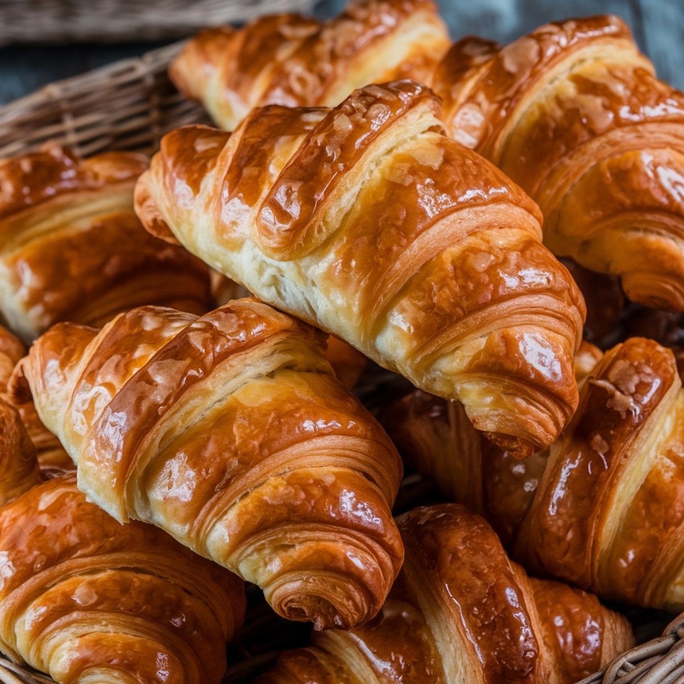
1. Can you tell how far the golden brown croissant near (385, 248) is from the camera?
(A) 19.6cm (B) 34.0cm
B
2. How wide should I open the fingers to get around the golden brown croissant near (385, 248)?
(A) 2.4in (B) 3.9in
A
